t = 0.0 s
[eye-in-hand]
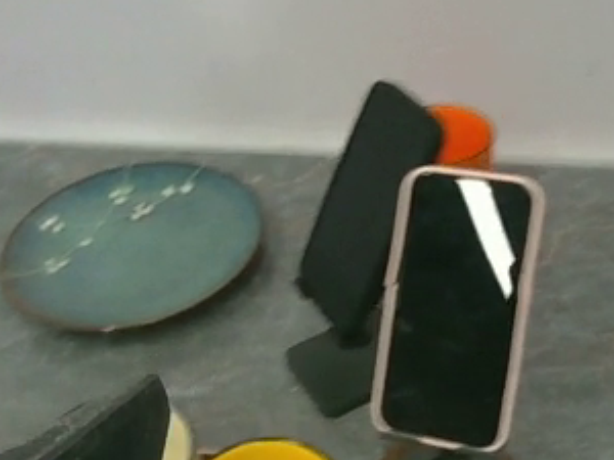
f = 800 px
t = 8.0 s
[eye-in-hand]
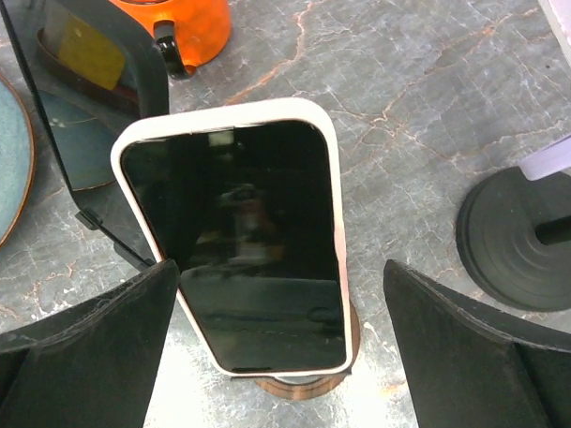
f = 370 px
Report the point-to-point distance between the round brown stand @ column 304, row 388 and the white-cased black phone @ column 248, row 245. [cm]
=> 16.6 centimetres
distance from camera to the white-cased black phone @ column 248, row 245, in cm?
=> 14.2 centimetres
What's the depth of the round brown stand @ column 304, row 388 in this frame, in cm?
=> 26.0 centimetres
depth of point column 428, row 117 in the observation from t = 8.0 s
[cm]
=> 30.8 centimetres
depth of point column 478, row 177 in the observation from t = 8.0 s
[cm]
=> 29.7 centimetres
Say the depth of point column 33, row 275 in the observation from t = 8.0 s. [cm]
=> 29.5 centimetres
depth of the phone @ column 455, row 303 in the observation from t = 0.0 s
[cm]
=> 42.4 centimetres
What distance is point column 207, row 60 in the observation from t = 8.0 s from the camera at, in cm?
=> 32.0 centimetres
